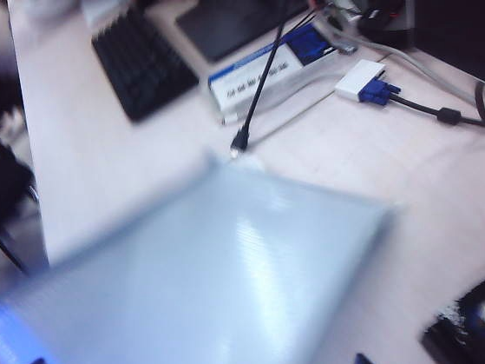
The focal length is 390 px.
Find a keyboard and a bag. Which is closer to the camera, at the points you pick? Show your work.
Keyboard: at (142, 61), depth ≈ 72.5 cm
Bag: at (220, 278), depth ≈ 43.7 cm
Compare the depths: 43.7 < 72.5
Closer to the camera: bag
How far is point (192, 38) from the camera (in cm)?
76.2
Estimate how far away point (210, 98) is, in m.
0.641
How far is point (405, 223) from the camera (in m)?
0.400
